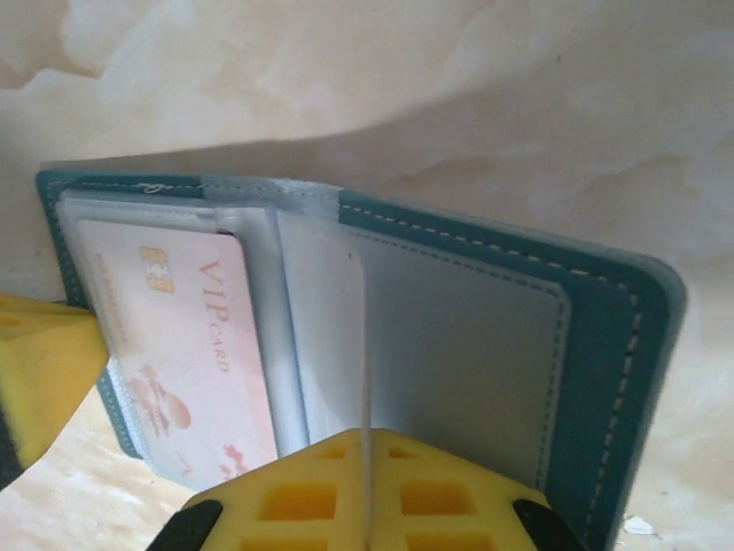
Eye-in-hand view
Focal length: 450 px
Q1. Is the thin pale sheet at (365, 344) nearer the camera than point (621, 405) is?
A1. No

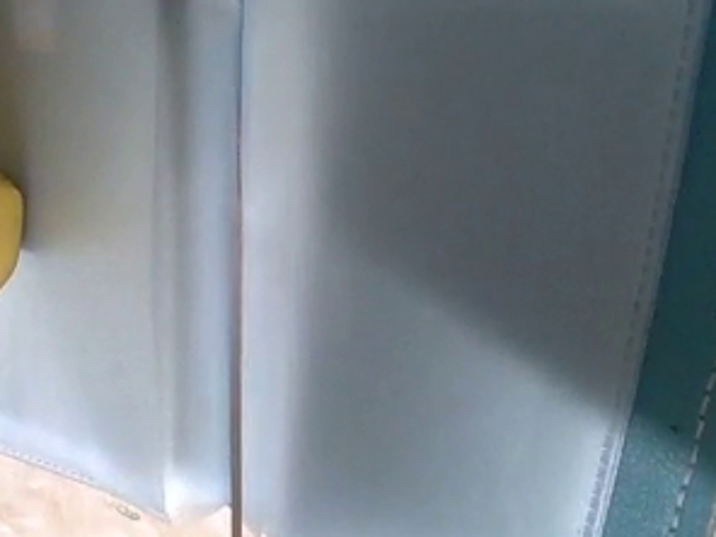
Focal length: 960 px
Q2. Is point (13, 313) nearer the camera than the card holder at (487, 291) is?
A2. No

